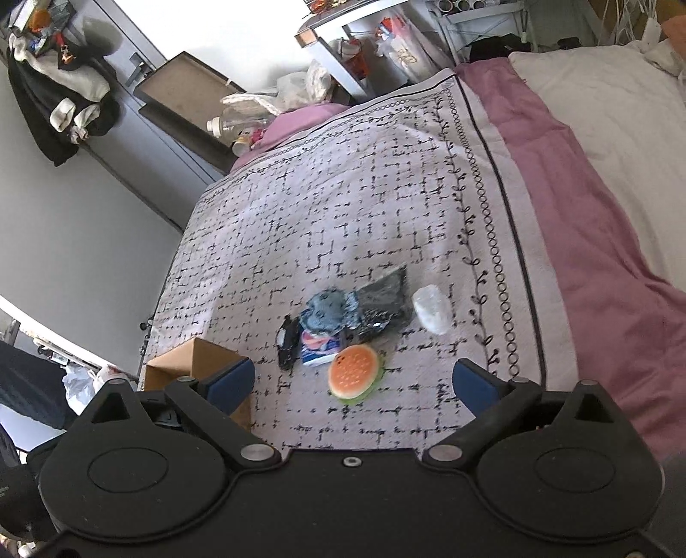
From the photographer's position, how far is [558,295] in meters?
0.273

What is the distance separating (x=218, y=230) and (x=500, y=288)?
1.987 ft

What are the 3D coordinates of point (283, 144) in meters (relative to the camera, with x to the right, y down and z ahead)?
(-0.173, -0.346, 0.738)

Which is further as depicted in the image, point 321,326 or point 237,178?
point 237,178

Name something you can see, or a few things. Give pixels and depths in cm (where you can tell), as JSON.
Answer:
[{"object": "pink sheet", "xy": [578, 214], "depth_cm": 27.8}, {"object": "bedspread", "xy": [343, 206], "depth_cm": 48.4}, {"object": "burger plush", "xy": [353, 371], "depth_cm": 30.9}, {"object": "clear bag", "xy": [431, 309]}]

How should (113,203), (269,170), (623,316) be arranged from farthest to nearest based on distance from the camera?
(113,203), (269,170), (623,316)

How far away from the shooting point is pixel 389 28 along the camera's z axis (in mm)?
734

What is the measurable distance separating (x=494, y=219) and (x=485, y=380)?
0.309 metres

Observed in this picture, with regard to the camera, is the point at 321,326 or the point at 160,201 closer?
the point at 321,326

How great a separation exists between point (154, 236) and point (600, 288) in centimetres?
197.7

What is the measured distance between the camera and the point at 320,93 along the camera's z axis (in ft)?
2.656

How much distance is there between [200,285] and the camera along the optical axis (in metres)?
0.613

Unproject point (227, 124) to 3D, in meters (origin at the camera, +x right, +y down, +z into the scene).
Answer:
(-0.398, -0.507, 0.881)

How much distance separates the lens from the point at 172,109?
0.784 metres

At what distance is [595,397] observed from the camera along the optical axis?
66 mm

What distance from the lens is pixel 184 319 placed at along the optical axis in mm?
586

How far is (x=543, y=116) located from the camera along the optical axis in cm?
35.3

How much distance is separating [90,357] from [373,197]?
158.8 cm
